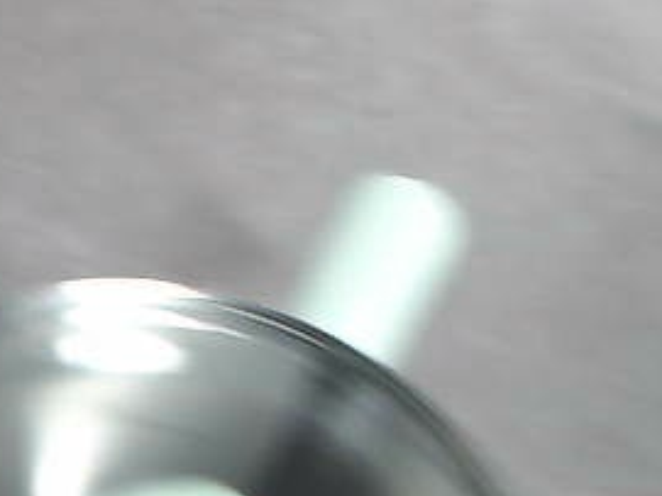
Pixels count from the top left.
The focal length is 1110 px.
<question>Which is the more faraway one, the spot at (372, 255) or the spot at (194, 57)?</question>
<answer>the spot at (194, 57)</answer>
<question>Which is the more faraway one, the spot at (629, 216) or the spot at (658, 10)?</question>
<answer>the spot at (658, 10)</answer>
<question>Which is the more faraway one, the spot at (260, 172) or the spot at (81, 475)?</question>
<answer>the spot at (260, 172)</answer>
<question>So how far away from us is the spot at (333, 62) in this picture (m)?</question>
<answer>0.509 m</answer>
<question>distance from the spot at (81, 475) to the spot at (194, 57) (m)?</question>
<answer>0.303 m</answer>
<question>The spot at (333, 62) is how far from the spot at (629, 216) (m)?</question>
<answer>0.145 m</answer>
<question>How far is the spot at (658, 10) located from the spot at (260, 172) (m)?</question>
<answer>0.246 m</answer>
